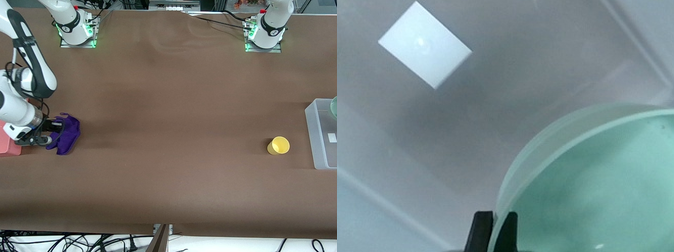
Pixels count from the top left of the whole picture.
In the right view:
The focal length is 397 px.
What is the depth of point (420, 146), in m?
0.271
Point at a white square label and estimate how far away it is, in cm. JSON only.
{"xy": [424, 44], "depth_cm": 24.6}
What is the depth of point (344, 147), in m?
0.262
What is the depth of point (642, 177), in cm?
19.0
